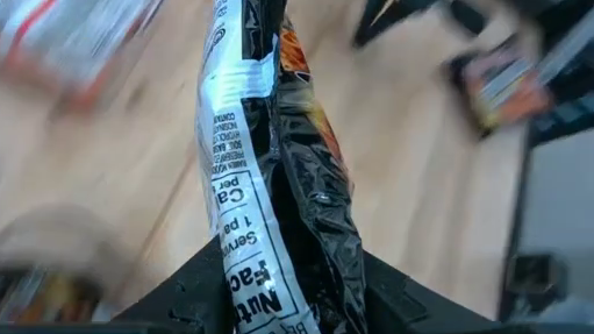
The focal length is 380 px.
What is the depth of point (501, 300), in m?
0.420
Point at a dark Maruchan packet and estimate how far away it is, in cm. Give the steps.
Position in the image: (502, 93)
Edges: (484, 51), (514, 121)
Apparent span = √((514 - 484)² + (121 - 51)²) = 76 px
True span ≈ 9.7 cm
Distance from the camera = focal length · true span / apparent span = 380 · 9.7 / 76 = 48.5 cm
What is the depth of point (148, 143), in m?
0.321
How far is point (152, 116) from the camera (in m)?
0.329
